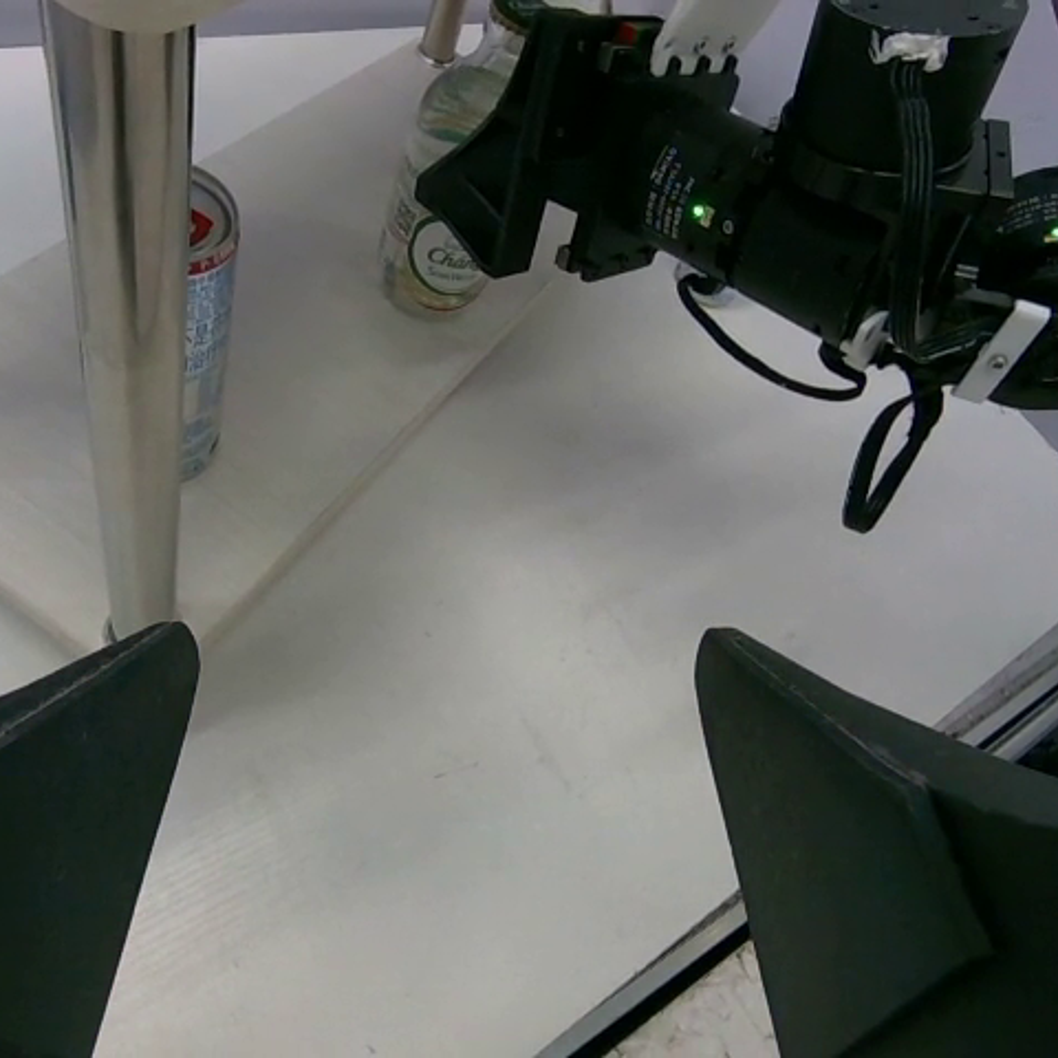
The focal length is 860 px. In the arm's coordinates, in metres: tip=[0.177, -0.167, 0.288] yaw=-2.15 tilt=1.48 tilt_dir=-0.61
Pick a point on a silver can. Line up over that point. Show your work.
Silver can: at (210, 203)
Spot straight below the gripper: (275, 927)
Gap right in the picture ≈ -0.068 m
Gap up in the picture ≈ 0.181 m
Picture right, in the arm's axes = (cos(yaw), sin(yaw)) = (cos(-2.15), sin(-2.15)) = (-0.547, -0.837)
Picture up, in the arm's axes = (-sin(yaw), cos(yaw)) = (0.837, -0.547)
Move = gap right * picture right + gap up * picture up = -0.068 * (-0.547, -0.837) + 0.181 * (0.837, -0.547) = (0.189, -0.042) m
Goal = tip + move = (0.177, -0.167) + (0.189, -0.042) = (0.366, -0.209) m
Distance to move = sqrt(0.189^2 + (-0.042)^2) = 0.194 m
Already lined up (within 0.02 m)? 0.194 >= 0.02, so no
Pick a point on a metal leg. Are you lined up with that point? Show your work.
Metal leg: at (122, 100)
Spot straight below the gripper: (275, 927)
Gap right in the picture ≈ -0.068 m
Gap up in the picture ≈ 0.069 m
Picture right, in the arm's axes = (cos(yaw), sin(yaw)) = (cos(-2.15), sin(-2.15)) = (-0.547, -0.837)
Picture up, in the arm's axes = (-sin(yaw), cos(yaw)) = (0.837, -0.547)
Move = gap right * picture right + gap up * picture up = -0.068 * (-0.547, -0.837) + 0.069 * (0.837, -0.547) = (0.095, 0.019) m
Goal = tip + move = (0.177, -0.167) + (0.095, 0.019) = (0.272, -0.148) m
Distance to move = sqrt(0.095^2 + 0.019^2) = 0.097 m
Lined up (within 0.02 m)? 0.097 >= 0.02, so no
